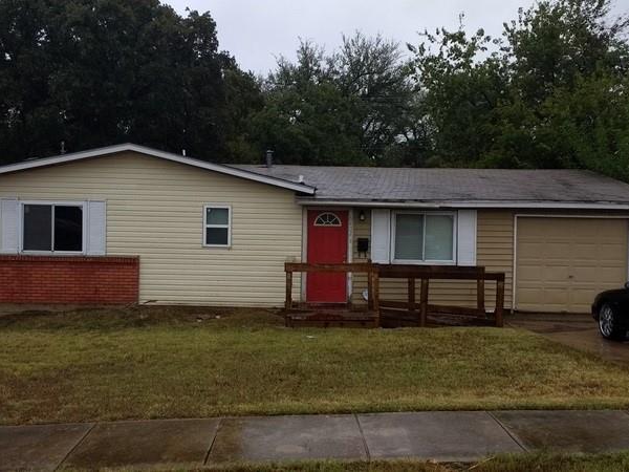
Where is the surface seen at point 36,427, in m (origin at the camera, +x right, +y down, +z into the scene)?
(-2.60, 1.79, 6.63)

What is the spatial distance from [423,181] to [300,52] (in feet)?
87.6

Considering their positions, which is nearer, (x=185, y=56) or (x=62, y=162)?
(x=62, y=162)

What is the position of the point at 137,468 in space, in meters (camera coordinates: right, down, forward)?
(-1.35, 1.77, 5.44)

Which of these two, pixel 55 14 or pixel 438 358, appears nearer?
pixel 438 358

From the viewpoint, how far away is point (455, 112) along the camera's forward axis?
2806 centimetres

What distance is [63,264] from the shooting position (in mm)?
14925

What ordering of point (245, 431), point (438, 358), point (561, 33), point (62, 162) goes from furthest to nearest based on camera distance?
point (561, 33) → point (62, 162) → point (438, 358) → point (245, 431)

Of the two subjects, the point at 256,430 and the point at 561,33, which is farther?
the point at 561,33

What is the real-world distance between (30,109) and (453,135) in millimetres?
17114

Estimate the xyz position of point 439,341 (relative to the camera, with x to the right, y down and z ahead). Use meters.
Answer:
(1.88, 1.58, 10.79)

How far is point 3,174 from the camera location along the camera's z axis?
14894mm

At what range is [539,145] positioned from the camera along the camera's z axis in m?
23.5

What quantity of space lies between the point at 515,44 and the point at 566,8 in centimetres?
229

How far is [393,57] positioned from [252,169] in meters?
25.3

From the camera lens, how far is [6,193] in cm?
1500

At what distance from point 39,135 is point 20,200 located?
46.8 feet

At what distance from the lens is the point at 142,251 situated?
1517 centimetres

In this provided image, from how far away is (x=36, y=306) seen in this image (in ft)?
49.0

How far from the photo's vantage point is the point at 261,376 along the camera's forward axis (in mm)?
8474

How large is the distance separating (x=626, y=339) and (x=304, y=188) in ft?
21.9

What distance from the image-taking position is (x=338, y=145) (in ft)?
114

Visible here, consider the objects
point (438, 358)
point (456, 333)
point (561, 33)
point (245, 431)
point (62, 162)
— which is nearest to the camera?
point (245, 431)
